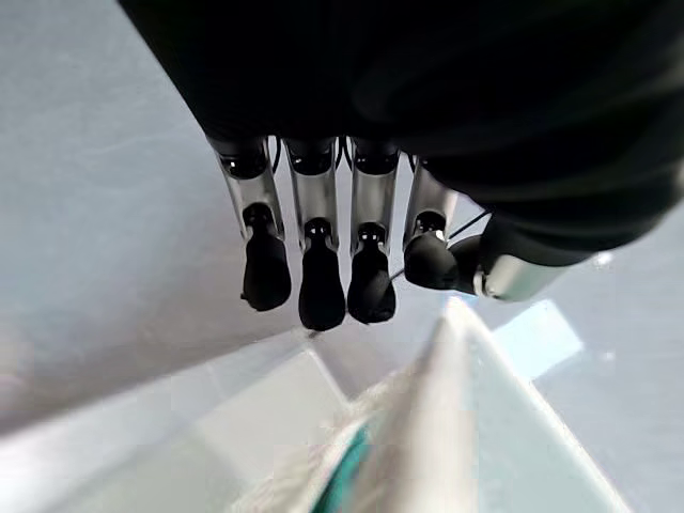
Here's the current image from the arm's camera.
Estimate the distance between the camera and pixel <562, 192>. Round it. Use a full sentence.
Seen from the camera, pixel <562, 192> lies at a depth of 6 centimeters.
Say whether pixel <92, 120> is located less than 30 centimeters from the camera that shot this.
no
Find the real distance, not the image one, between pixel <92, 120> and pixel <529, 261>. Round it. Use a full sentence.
The straight-line distance between pixel <92, 120> and pixel <529, 261> is 76 centimeters.
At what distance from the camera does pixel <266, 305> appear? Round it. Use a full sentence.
The camera's distance to pixel <266, 305> comes out to 13 centimeters.
